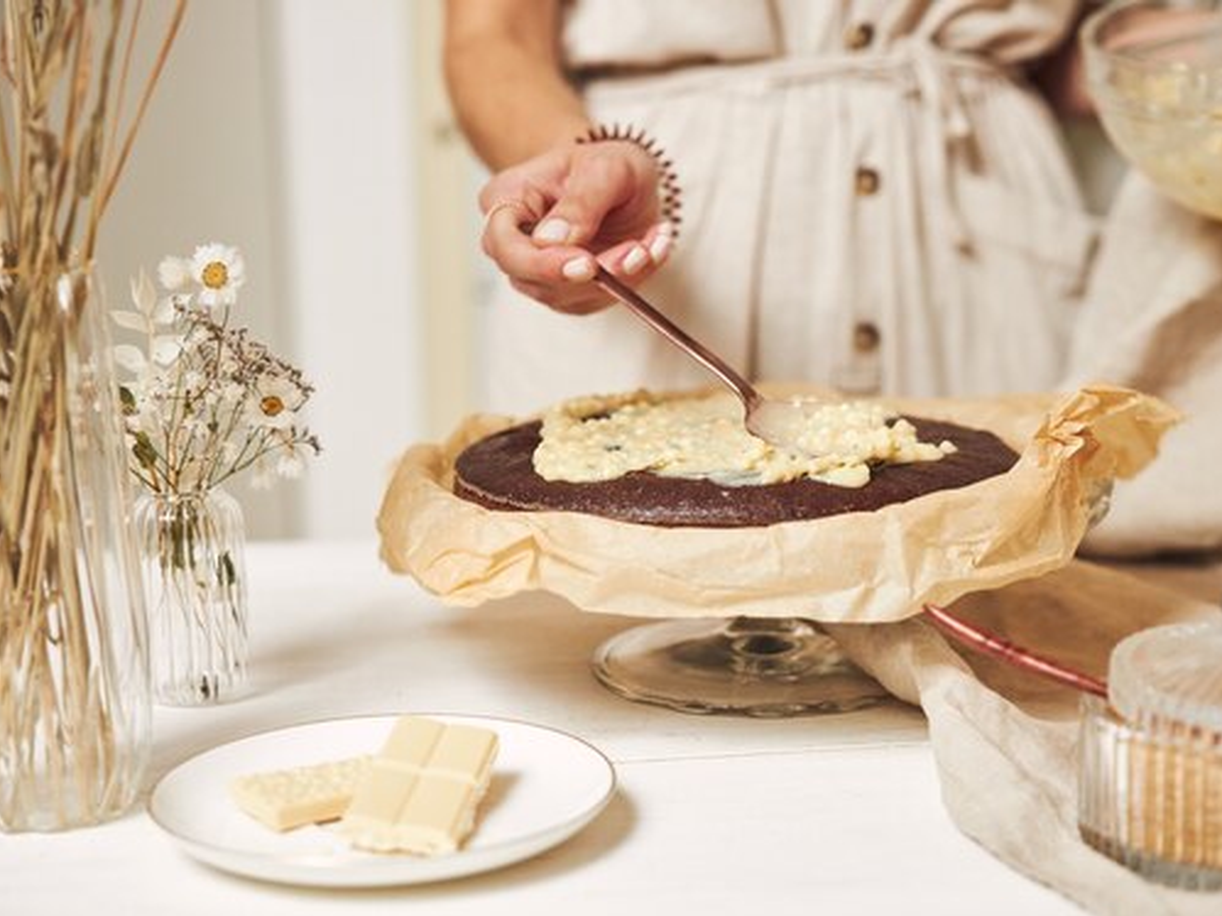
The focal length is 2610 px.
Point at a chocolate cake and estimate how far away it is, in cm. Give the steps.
Position in the image: (718, 503)
Opposite edges: (454, 488), (1012, 464)
Span in pixels = sqrt((1012 - 454)**2 + (488 - 464)**2) = 559 px
Real span ~ 23.7 cm
Depth = focal length * real span / span in pixels = 2610 * 23.7 / 559 = 110.7 cm
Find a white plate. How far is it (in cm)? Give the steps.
Position in the image: (322, 858)
Opposite edges: (150, 814), (611, 789)
Span in pixels = sqrt((611 - 150)**2 + (814 - 789)**2) = 462 px
Real span ~ 17.7 cm
Depth = focal length * real span / span in pixels = 2610 * 17.7 / 462 = 100.0 cm
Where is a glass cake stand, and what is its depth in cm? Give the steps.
Position in the image: (753, 662)
Opposite edges: (606, 687), (1105, 515)
Span in pixels = sqrt((1105 - 606)**2 + (687 - 515)**2) = 528 px
Real span ~ 24.0 cm
Depth = focal length * real span / span in pixels = 2610 * 24.0 / 528 = 118.6 cm
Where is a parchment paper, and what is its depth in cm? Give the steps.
Position in the image: (789, 554)
Opposite edges: (400, 569), (1149, 459)
Span in pixels = sqrt((1149 - 400)**2 + (569 - 459)**2) = 757 px
Real span ~ 31.6 cm
Depth = focal length * real span / span in pixels = 2610 * 31.6 / 757 = 109.0 cm
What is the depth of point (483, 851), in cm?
94.8
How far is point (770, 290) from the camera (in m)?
1.532
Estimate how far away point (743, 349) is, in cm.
152.7
